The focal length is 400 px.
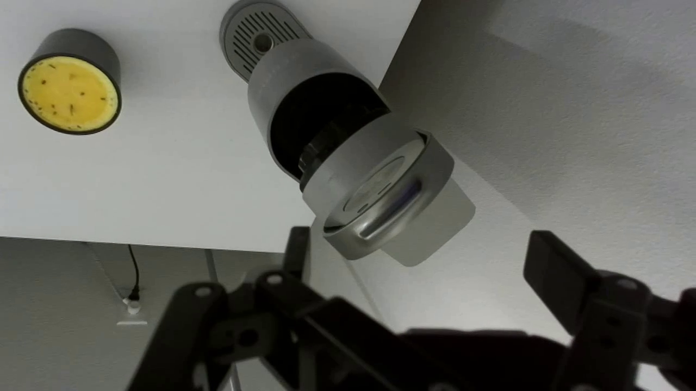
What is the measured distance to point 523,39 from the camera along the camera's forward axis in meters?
0.70

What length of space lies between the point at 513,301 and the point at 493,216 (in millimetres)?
146

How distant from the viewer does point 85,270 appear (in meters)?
1.02

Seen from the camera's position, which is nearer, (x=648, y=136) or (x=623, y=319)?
(x=623, y=319)

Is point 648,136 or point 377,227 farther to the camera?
point 648,136

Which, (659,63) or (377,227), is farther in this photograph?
(659,63)

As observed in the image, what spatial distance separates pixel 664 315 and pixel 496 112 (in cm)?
66.8

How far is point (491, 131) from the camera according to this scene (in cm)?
73.0

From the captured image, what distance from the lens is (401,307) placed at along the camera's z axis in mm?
865

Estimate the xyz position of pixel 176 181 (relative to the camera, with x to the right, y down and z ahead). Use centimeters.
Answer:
(-27.4, -2.6, 64.1)

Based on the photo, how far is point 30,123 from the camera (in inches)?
20.10

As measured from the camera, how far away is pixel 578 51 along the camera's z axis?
62.0cm

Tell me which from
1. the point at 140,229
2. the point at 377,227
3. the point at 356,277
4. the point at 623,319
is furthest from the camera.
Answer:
the point at 356,277

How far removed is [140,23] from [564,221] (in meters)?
0.65

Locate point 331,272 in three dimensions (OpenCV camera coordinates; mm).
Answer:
(-44, 203, 1086)

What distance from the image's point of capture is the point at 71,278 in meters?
1.00

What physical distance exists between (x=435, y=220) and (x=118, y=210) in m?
0.50

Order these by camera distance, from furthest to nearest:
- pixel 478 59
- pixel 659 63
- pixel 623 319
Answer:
1. pixel 478 59
2. pixel 659 63
3. pixel 623 319

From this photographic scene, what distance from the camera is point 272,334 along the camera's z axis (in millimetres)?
115

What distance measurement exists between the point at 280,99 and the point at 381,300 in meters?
0.69

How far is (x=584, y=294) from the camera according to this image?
4.92 inches

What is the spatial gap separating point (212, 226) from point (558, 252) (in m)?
0.67

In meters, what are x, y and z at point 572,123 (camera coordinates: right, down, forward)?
(0.347, -0.115, 0.616)
